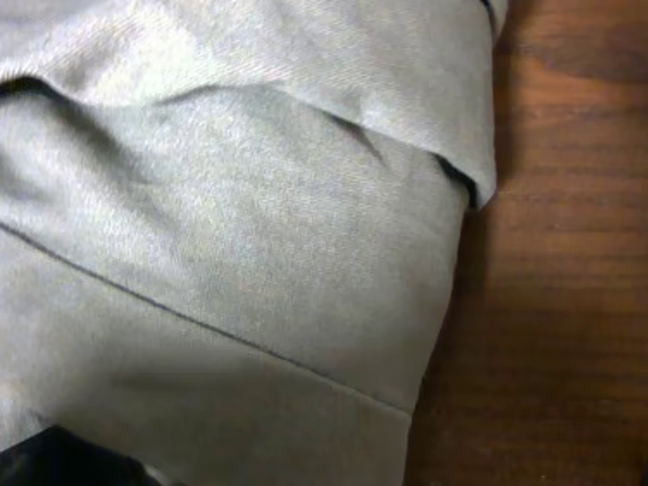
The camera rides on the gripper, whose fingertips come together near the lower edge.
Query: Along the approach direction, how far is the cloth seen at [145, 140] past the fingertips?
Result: 26mm
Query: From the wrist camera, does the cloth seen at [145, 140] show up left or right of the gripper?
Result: left
